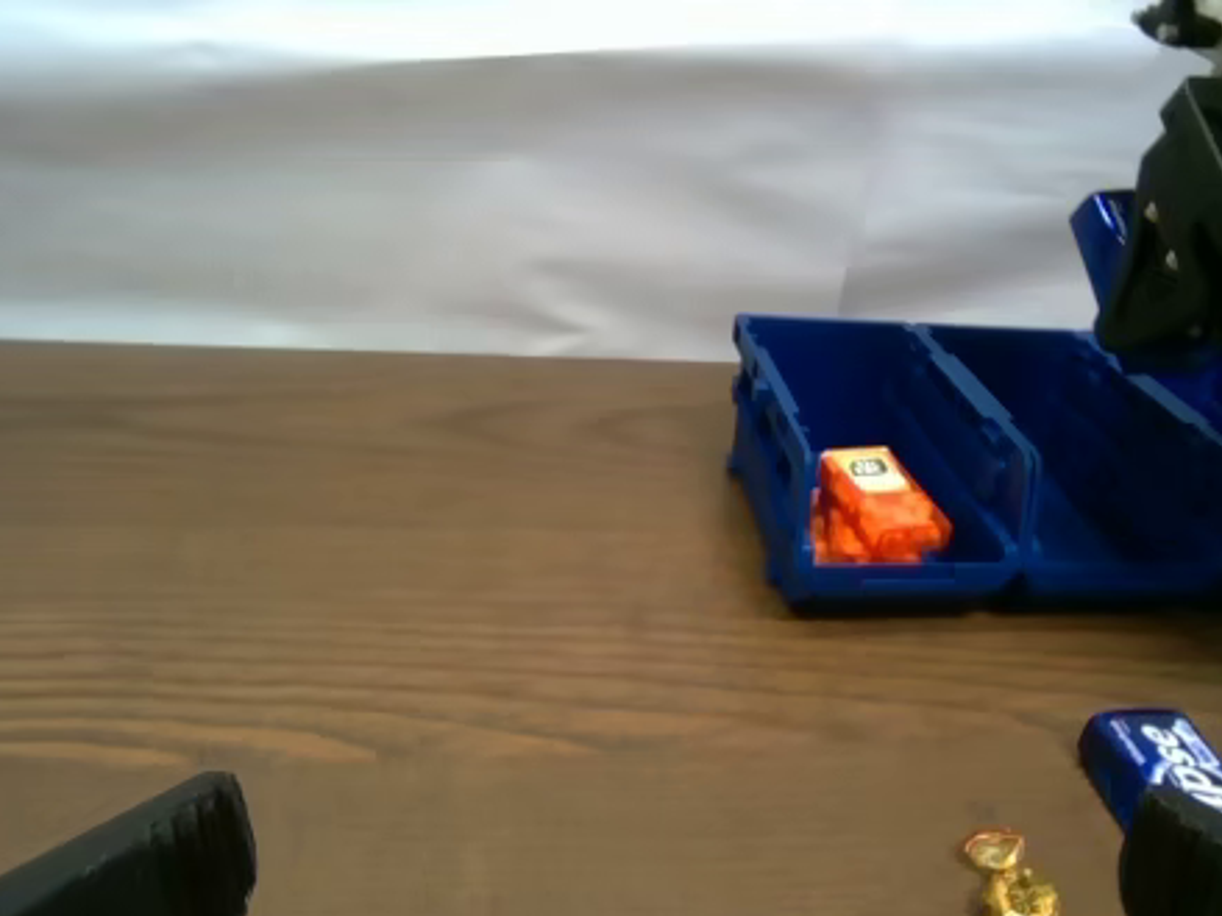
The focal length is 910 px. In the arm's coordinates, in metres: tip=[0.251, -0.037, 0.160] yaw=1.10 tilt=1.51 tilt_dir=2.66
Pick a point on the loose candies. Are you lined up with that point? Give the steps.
Loose candies: at (1020, 914)
Going straight down, the gripper lands: below the image
Offset right in the image ≈ 0.115 m
Offset up in the image ≈ 0.112 m
Image right, in the arm's axes = (cos(yaw), sin(yaw)) = (cos(1.10), sin(1.10)) = (0.454, 0.891)
Image up, in the arm's axes = (-sin(yaw), cos(yaw)) = (-0.891, 0.454)
Move = offset right × image right + offset up × image up = 0.115 × (0.454, 0.891) + 0.112 × (-0.891, 0.454) = (-0.048, 0.153) m
New position = tip + move = (0.251, -0.037) + (-0.048, 0.153) = (0.203, 0.116) m
Length of the move = √((-0.048)² + 0.153²) = 0.160 m
Lined up (within 0.02 m)? 0.160 ≥ 0.02, so no
